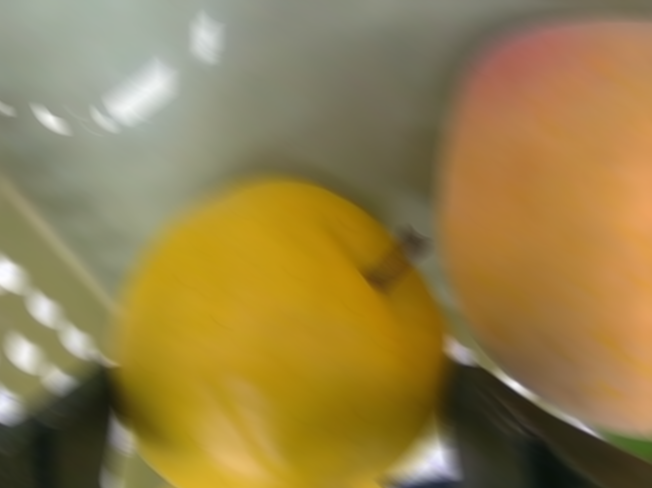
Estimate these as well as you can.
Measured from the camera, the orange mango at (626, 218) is 10.6 cm away.
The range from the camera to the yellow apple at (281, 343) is 11.4 cm.
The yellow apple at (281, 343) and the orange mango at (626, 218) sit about 6.4 cm from each other.
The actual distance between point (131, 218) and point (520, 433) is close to 12.4 cm.
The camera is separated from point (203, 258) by 12.2 cm.
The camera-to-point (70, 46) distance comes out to 14.3 cm.
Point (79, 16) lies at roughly 13.9 cm from the camera.
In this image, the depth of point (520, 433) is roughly 9.4 cm.
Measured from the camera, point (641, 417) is 11.6 cm away.
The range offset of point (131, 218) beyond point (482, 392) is 6.1 cm.
